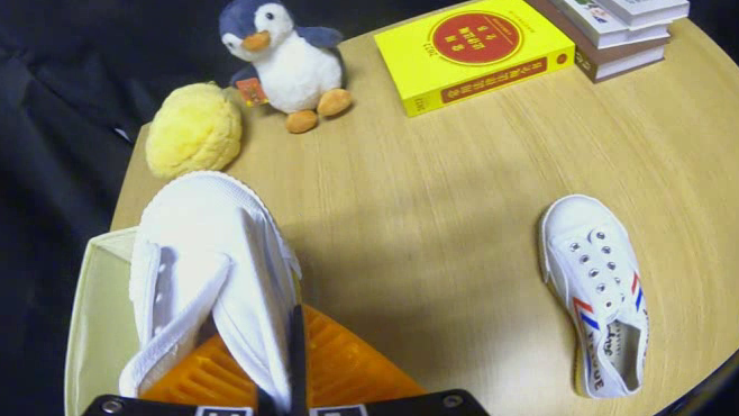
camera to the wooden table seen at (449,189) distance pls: 16.4 inches
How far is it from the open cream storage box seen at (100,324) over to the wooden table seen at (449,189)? 16.1 inches
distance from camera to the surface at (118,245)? 11.8 inches
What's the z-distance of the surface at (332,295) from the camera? 15.5 inches
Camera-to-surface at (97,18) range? 20.9 inches
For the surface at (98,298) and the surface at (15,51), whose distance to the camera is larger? the surface at (15,51)
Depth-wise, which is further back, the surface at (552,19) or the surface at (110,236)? the surface at (552,19)
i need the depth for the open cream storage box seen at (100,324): 11.2 inches
